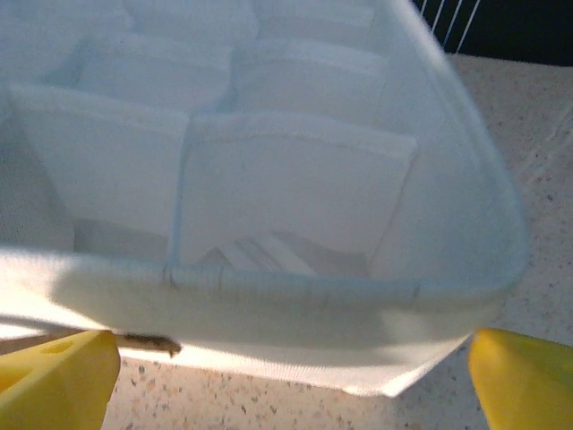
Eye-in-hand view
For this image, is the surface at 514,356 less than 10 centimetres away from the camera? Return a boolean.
True
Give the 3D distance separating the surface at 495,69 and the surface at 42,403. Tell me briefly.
Straight line: 45.2 centimetres.
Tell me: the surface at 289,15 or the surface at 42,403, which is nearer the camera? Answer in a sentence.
The surface at 42,403 is closest.
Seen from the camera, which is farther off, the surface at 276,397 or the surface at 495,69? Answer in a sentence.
The surface at 495,69 is the farther one.
